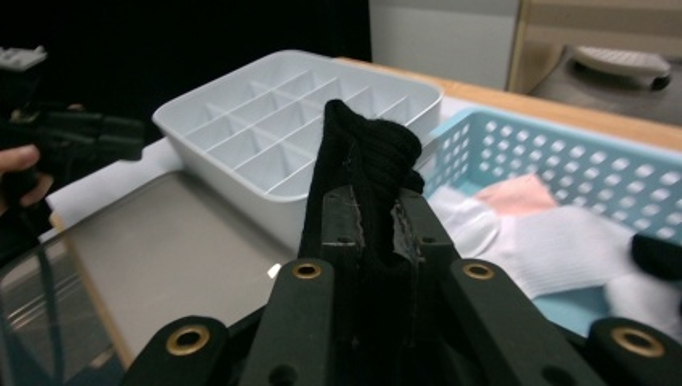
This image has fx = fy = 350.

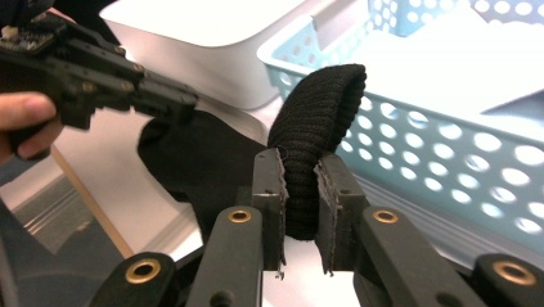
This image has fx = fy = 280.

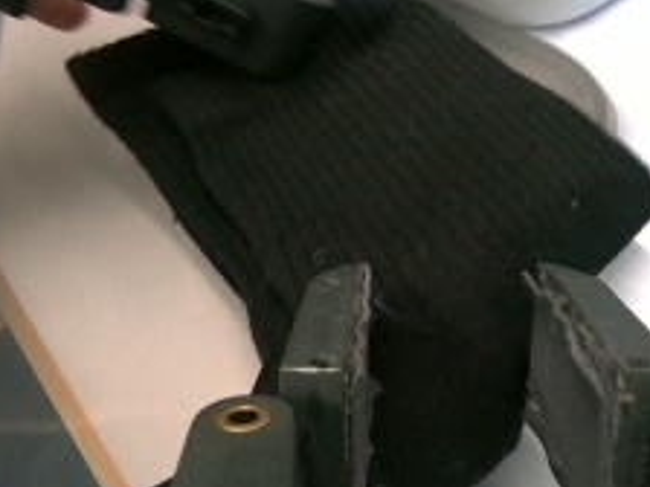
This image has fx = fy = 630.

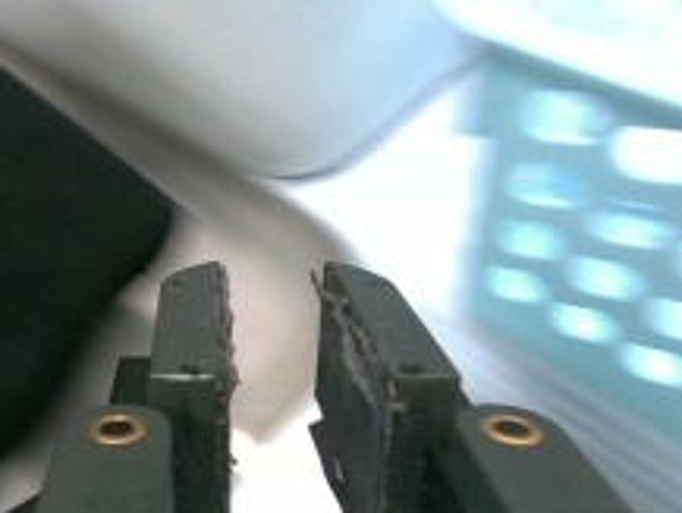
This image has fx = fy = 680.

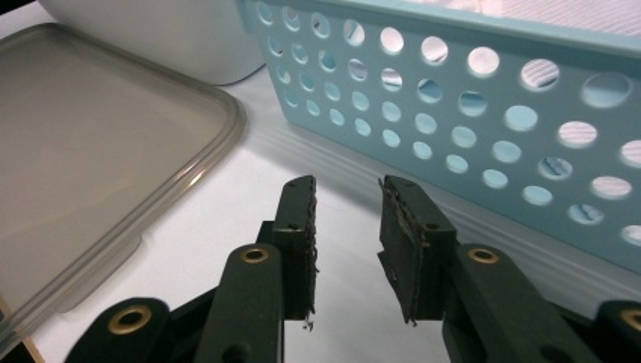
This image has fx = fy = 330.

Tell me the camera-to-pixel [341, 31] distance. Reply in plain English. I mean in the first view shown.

1.61m, roughly.

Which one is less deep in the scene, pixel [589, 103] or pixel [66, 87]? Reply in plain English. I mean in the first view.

Going with pixel [66, 87].

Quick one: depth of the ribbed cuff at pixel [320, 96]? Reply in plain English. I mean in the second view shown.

0.11m from the camera.

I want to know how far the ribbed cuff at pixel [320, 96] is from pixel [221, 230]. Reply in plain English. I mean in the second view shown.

0.07m

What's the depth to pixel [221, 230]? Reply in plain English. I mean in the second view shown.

Estimated at 0.06m.

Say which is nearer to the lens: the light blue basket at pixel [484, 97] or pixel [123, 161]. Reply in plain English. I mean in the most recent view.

Pretty sure it's the light blue basket at pixel [484, 97].

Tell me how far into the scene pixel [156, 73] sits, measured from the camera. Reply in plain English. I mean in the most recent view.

It's 0.25m away.

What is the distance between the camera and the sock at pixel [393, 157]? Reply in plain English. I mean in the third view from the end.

I'd estimate 0.14m.

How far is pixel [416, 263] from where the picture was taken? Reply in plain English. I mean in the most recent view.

The depth is 0.08m.

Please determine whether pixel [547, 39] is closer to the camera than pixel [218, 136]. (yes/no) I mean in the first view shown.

no

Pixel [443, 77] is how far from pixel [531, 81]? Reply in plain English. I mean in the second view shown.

Approximately 0.06m.

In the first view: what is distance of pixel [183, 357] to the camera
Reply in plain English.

The depth is 0.05m.

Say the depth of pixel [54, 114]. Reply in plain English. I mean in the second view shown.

Its depth is about 0.16m.

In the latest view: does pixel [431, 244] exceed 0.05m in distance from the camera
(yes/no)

yes

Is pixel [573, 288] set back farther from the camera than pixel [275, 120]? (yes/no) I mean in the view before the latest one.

no

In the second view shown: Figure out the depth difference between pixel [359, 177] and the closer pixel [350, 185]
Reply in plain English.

Estimated 0.13m.

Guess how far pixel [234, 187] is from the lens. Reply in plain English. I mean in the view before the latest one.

0.20m.

